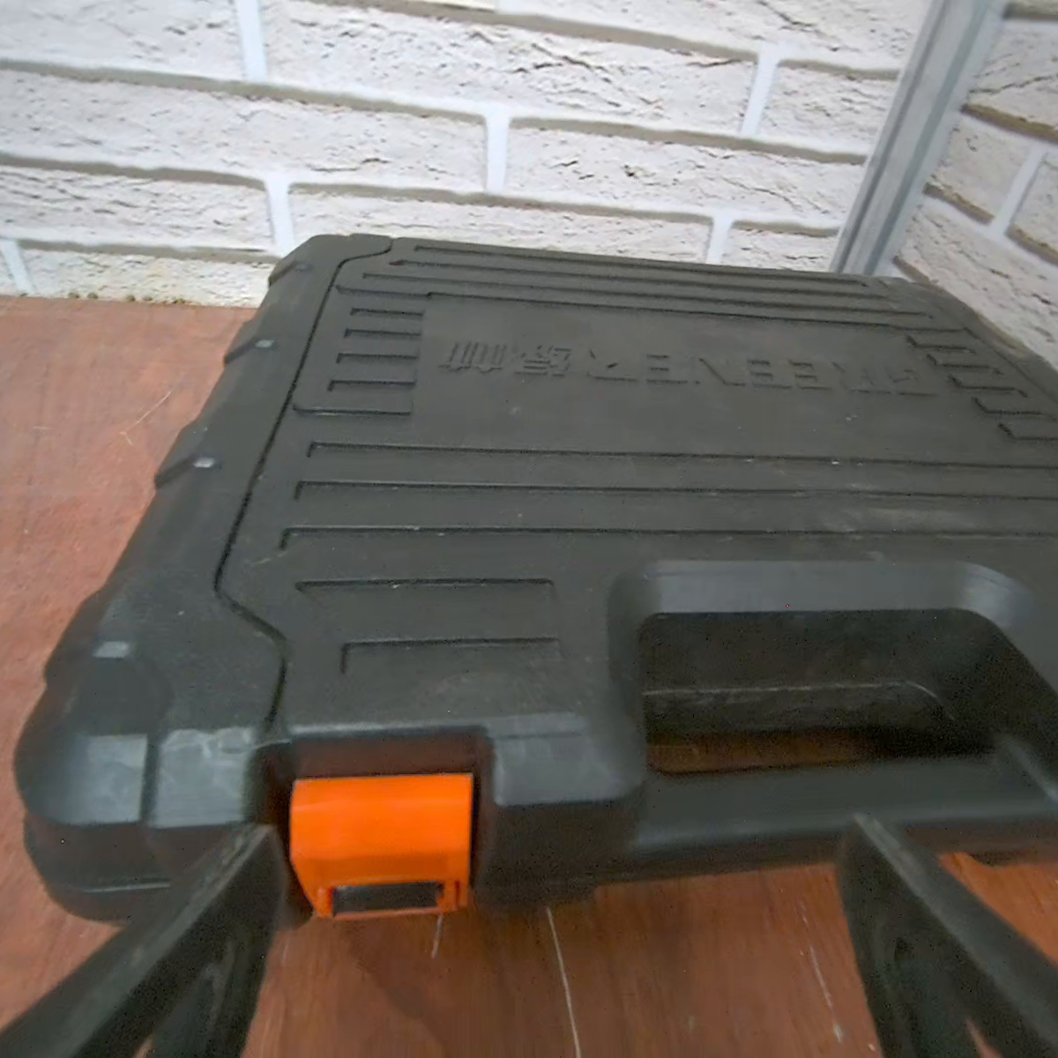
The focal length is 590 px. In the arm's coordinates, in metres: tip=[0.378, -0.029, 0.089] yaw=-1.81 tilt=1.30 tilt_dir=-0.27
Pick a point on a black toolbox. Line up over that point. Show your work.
Black toolbox: at (661, 477)
Spot straight below the gripper: (539, 995)
Error right in the picture ≈ 0.029 m
Error up in the picture ≈ 0.109 m
Picture right, in the arm's axes = (cos(yaw), sin(yaw)) = (cos(-1.81), sin(-1.81)) = (-0.237, -0.972)
Picture up, in the arm's axes = (-sin(yaw), cos(yaw)) = (0.972, -0.237)
Move = error right × picture right + error up × picture up = 0.029 × (-0.237, -0.972) + 0.109 × (0.972, -0.237) = (0.099, -0.054) m
Goal = tip + move = (0.378, -0.029) + (0.099, -0.054) = (0.477, -0.083) m
Length of the move = √(0.099² + (-0.054)²) = 0.113 m
Lined up before the move (within 0.02 m)? 0.113 ≥ 0.02, so no
